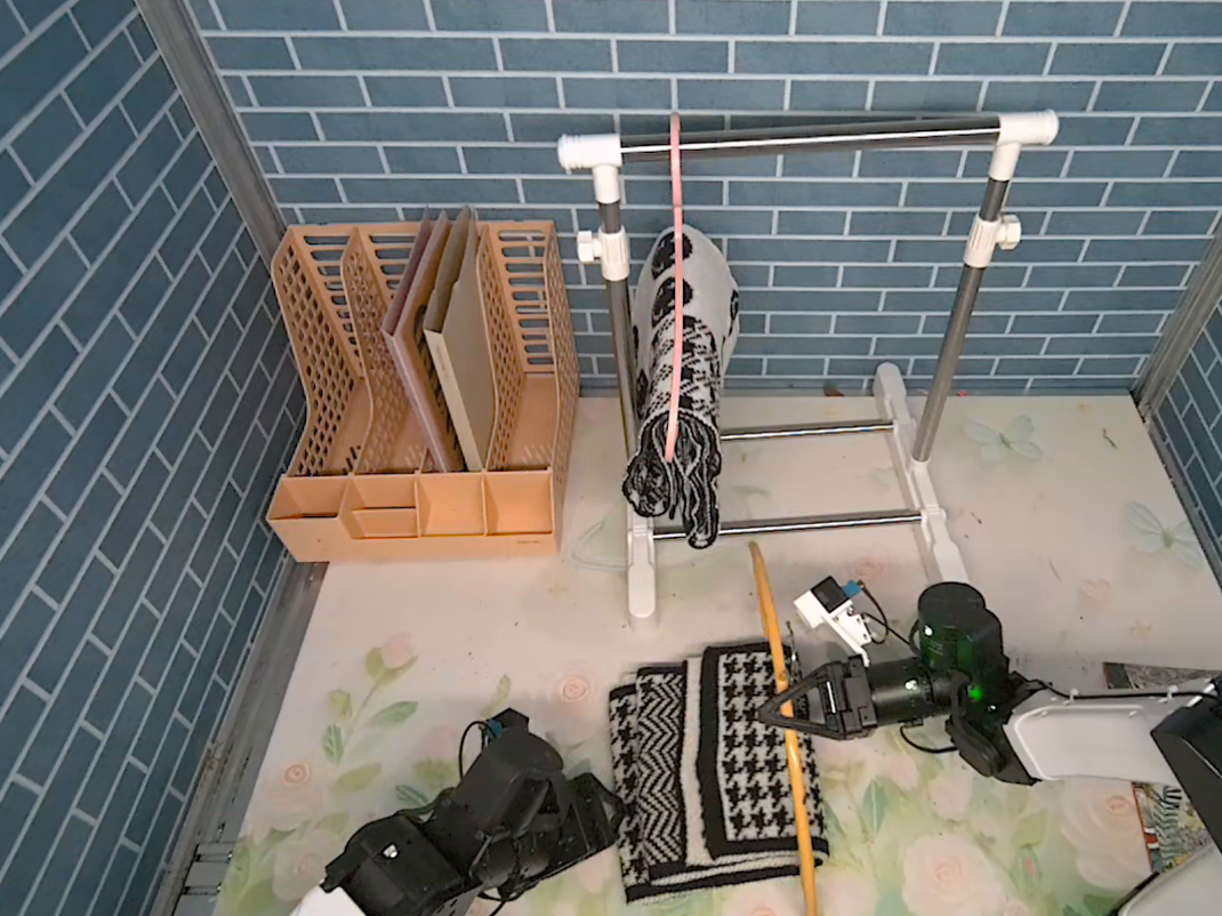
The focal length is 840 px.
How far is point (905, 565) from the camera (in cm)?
105.2
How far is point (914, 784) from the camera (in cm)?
87.8
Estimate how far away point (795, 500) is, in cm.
111.1
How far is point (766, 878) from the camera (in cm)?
79.7
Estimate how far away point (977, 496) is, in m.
1.129
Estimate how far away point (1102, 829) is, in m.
0.849
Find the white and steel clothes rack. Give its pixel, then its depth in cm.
(932, 515), 105.2 cm
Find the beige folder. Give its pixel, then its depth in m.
(460, 347), 0.896 m
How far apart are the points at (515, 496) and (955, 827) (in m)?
0.619
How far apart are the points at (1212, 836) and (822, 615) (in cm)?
36.6
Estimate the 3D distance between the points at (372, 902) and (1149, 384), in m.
1.179
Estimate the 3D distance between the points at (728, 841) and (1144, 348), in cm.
91.3
